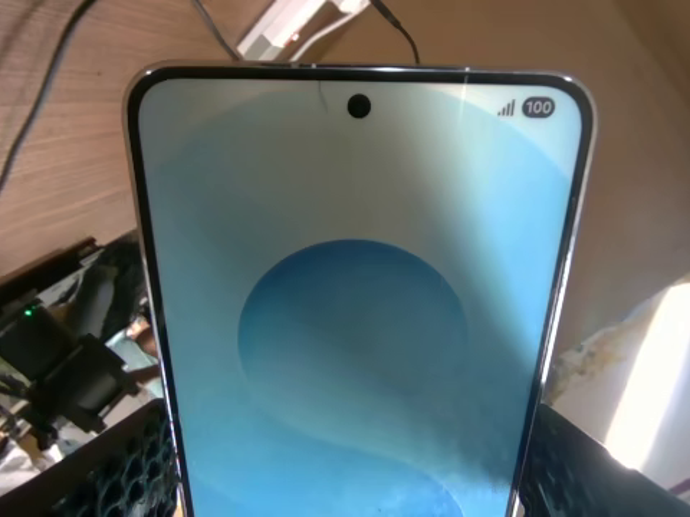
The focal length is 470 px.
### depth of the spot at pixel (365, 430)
9.0 centimetres

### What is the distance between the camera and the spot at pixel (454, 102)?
6.9 centimetres

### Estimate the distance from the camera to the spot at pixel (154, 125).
6.9 centimetres

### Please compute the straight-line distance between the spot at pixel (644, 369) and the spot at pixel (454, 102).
249.9 centimetres

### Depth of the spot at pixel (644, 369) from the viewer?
209.5 centimetres

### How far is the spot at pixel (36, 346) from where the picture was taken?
47.7 centimetres

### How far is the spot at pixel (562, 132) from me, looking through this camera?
6.9 centimetres

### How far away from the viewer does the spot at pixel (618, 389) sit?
222.5 centimetres

